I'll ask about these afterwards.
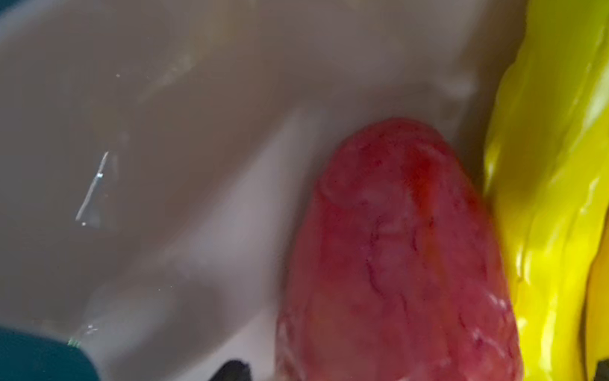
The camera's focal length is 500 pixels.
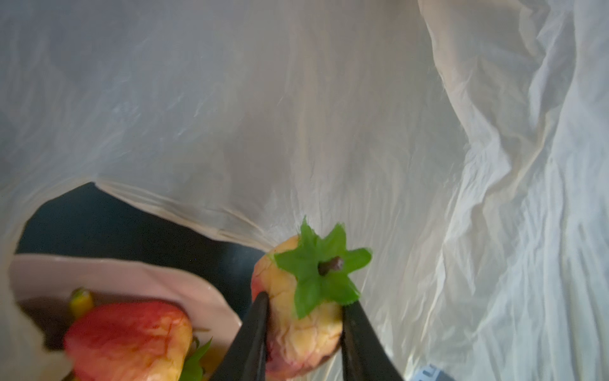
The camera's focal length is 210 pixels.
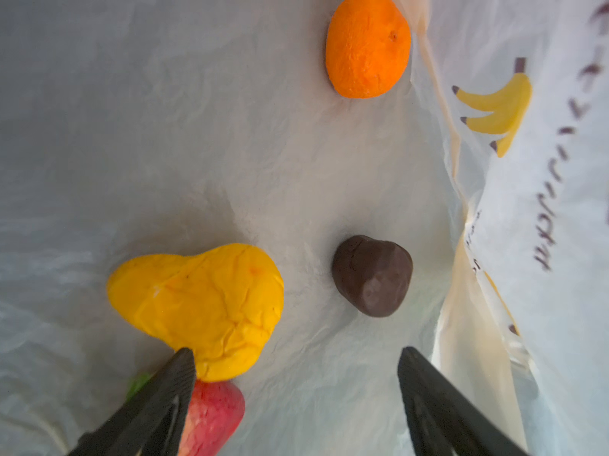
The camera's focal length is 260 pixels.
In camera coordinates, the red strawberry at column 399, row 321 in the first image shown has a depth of 9.1 centimeters.
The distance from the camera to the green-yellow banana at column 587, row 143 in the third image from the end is 8.4 centimeters.
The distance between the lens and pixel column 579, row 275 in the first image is 10.2 centimeters.
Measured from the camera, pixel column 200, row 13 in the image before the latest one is 18.2 centimeters away.
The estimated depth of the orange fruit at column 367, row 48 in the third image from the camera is 14.7 centimeters.
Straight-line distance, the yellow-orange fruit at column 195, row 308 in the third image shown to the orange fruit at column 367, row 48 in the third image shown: 15.9 centimeters.
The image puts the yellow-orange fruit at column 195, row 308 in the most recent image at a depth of 11.0 centimeters.
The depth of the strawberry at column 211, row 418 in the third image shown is 13.3 centimeters.
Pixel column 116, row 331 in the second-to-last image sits 13.4 centimeters from the camera.
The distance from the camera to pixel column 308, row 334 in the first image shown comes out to 9.8 centimeters.
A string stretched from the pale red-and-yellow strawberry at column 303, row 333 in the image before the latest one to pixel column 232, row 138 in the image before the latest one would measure 16.2 centimeters.
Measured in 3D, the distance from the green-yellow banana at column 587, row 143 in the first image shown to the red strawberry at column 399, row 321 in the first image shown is 4.6 centimeters.
